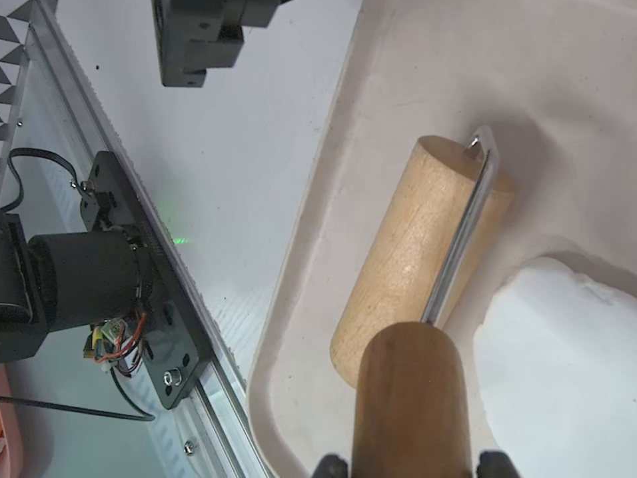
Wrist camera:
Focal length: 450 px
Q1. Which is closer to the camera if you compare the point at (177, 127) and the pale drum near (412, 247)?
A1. The pale drum near (412, 247).

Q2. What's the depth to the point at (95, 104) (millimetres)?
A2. About 404 mm.

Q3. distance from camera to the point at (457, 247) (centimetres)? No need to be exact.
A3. About 13 cm.

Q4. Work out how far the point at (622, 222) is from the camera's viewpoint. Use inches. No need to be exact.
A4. About 6 in.

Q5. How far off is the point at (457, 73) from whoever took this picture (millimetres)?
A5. About 176 mm.

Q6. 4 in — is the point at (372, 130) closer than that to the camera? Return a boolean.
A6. False

